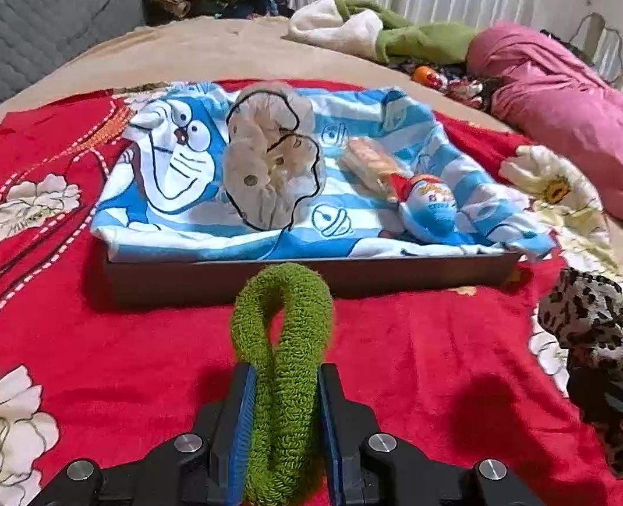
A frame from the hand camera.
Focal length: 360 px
Of the two, the blue egg-shaped toy at pixel x=431, y=208 and the wrapped snack at pixel x=373, y=162, the farther is the wrapped snack.
The estimated distance from the blue egg-shaped toy at pixel x=431, y=208 to pixel x=469, y=32 is 80.8 cm.
In the depth comparison of pixel x=396, y=337 and pixel x=174, y=63, the closer one is pixel x=396, y=337.
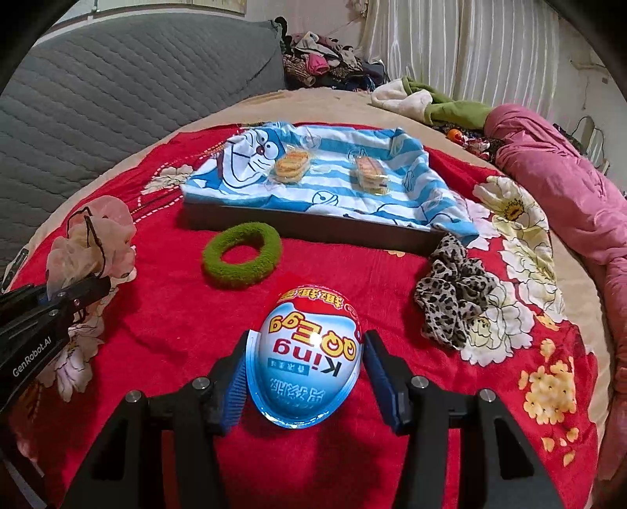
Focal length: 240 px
Of the two, pixel x=322, y=121 and pixel x=187, y=296, the farther is pixel x=322, y=121.
The estimated distance from the blue-and-red surprise egg at pixel x=309, y=352 to the blue striped Doraemon cloth at pixel x=333, y=184 is 28.5 cm.
In the depth comparison of pixel x=290, y=132 and pixel x=118, y=295, the closer one is pixel x=118, y=295.
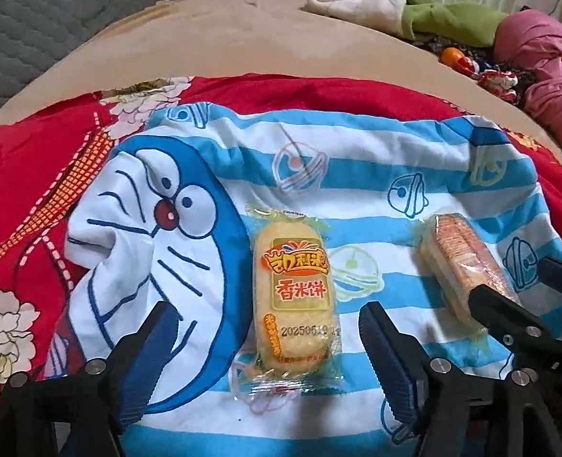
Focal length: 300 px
Of the two, the blue-and-white striped cartoon cloth at pixel x=372, y=167 and the yellow rice-cracker packet at pixel x=292, y=297, the farther is the blue-and-white striped cartoon cloth.
The estimated distance from the bed at pixel x=227, y=23 to pixel x=147, y=160 is 58.2 cm.
In the depth comparison of pixel x=331, y=402 and the bed at pixel x=227, y=23, the closer one is pixel x=331, y=402.
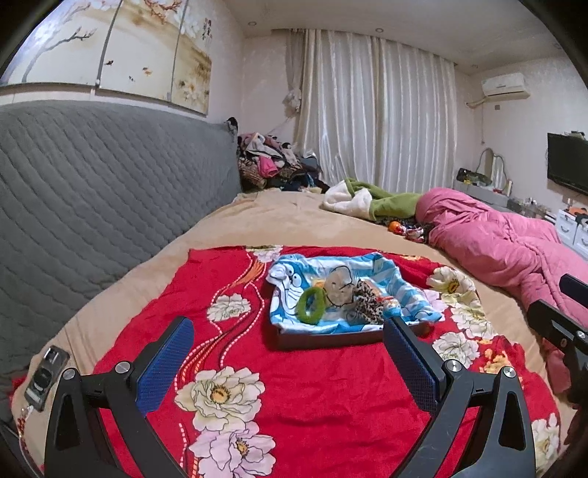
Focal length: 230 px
Of the two, pixel x=414, y=370 and pixel x=323, y=315, the farther is pixel x=323, y=315.
The estimated distance from the red floral cloth at pixel x=294, y=386 to pixel x=414, y=370 is 26.9 cm.
In the depth comparison of pixel x=200, y=337 and the red floral cloth at pixel x=294, y=386, the closer one is the red floral cloth at pixel x=294, y=386.
